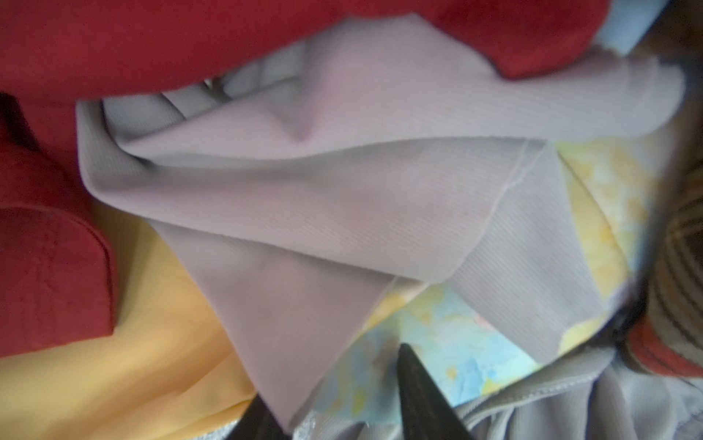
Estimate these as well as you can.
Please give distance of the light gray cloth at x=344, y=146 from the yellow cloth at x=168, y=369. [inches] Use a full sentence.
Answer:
The 3D distance between the light gray cloth at x=344, y=146 and the yellow cloth at x=168, y=369 comes to 5.0 in.
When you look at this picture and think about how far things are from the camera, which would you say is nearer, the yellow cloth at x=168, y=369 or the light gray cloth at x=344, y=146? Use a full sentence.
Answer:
Of the yellow cloth at x=168, y=369 and the light gray cloth at x=344, y=146, the camera is closer to the light gray cloth.
